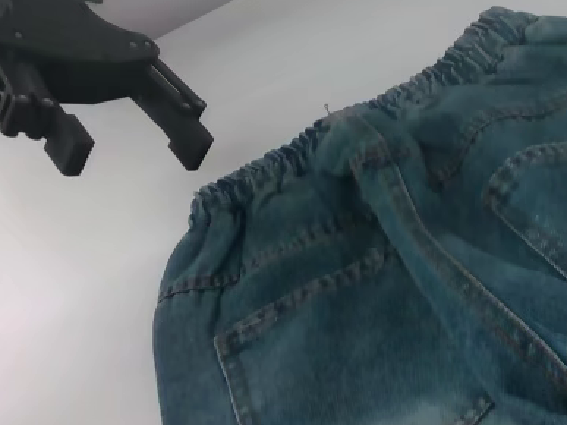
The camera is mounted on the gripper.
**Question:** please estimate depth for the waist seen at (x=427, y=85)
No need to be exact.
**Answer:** It's about 519 mm away.

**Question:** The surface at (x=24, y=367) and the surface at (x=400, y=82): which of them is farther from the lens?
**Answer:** The surface at (x=400, y=82) is farther.

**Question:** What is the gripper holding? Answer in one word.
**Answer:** Nothing

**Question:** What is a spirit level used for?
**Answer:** Checking if something is level

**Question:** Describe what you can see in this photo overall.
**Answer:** A blue denim garment with an elastic, gathered top edge and stitched pockets lies on a plain pale surface. A dark two-fingered gripper reaches in from the upper left, with its jaws open.

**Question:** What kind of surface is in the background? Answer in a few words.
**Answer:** A plain, whitish surface

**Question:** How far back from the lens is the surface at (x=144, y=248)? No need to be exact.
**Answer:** It's roughly 543 mm from the lens.

